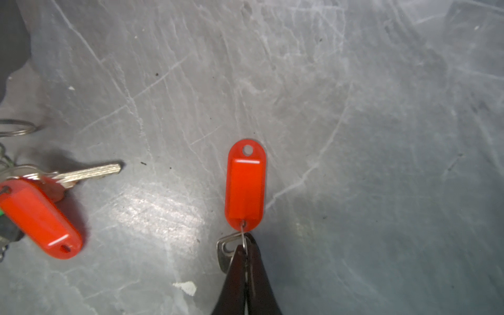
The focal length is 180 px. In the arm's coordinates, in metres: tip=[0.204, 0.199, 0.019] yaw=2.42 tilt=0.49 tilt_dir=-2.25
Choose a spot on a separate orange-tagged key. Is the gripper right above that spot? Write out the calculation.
Separate orange-tagged key: pixel (245, 184)
Going straight down, the gripper lands at: (244, 245)
Error right in the picture ≈ 0.001 m
Error up in the picture ≈ 0.033 m
Picture right, in the arm's axes = (cos(yaw), sin(yaw)) = (cos(2.42), sin(2.42)) = (-0.751, 0.661)
Picture up, in the arm's axes = (-sin(yaw), cos(yaw)) = (-0.661, -0.751)
Move = error right × picture right + error up × picture up = 0.001 × (-0.751, 0.661) + 0.033 × (-0.661, -0.751) = (-0.023, -0.024) m
Target = tip + move = (0.204, 0.199) + (-0.023, -0.024) = (0.181, 0.175) m
Length of the move = √((-0.023)² + (-0.024)²) = 0.033 m
Lined up (within 0.02 m)? 0.033 ≥ 0.02, so no
